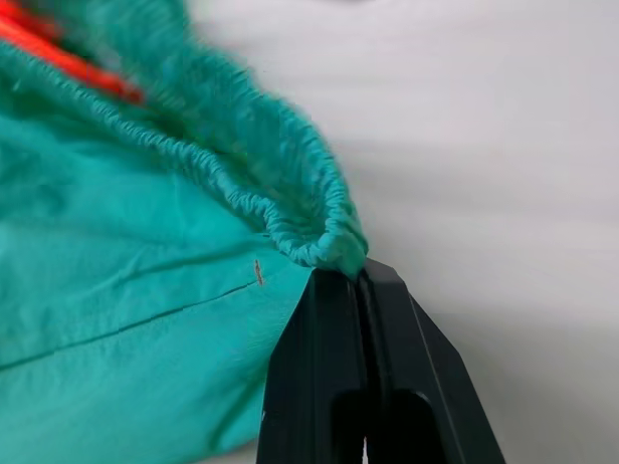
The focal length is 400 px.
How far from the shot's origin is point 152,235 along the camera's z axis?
0.129 m

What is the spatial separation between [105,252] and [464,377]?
0.118 metres

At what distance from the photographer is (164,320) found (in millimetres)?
118

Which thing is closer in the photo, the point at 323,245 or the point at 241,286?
the point at 323,245

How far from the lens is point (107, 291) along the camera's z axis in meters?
0.127

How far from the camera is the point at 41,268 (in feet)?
0.446

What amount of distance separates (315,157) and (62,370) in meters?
0.108

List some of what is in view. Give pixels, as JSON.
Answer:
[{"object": "orange drawstring", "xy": [49, 51]}]

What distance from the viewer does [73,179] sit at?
0.146 m

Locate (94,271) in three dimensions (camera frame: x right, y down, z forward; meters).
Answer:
(-0.072, 0.013, 0.131)

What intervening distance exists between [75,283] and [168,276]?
3.6cm

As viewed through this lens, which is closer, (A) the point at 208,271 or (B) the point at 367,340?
(B) the point at 367,340

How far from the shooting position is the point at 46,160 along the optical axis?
150 mm

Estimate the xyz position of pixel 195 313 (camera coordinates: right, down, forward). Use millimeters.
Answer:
(-33, 24, 115)

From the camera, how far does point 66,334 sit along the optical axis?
0.127 meters

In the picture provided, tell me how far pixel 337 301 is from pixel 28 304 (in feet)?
0.391

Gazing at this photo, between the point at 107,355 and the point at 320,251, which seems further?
the point at 107,355

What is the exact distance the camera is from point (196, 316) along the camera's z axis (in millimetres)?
115
